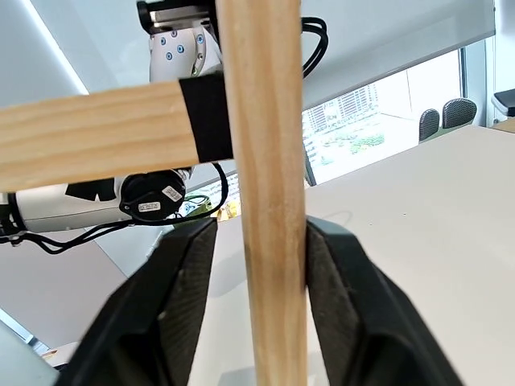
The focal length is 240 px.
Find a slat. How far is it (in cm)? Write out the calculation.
Pixel: (122, 132)
Edges: (87, 96), (99, 178)
Apparent span = √((99 − 87)² + (178 − 96)²) = 83 px
True span ≈ 3.1 cm
Distance from the camera = focal length × true span ÷ apparent span = 240 × 3.1 ÷ 83 = 9.0 cm
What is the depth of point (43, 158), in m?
0.09
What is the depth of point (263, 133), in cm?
7.8
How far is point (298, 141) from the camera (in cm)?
8.0
